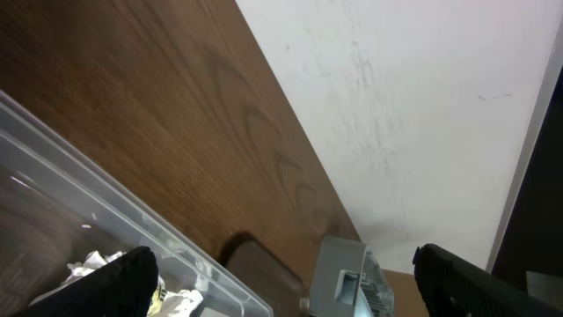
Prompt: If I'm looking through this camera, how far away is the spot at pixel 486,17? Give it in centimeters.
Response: ~31.6 cm.

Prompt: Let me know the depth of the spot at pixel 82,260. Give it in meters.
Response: ~0.224 m.

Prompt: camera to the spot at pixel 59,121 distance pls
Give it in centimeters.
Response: ~21.4 cm.

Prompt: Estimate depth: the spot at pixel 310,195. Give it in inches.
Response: ~23.6 in.

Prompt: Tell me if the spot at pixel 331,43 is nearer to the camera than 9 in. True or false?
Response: False.

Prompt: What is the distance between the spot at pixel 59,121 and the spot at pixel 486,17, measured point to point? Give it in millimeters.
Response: ~429 mm.

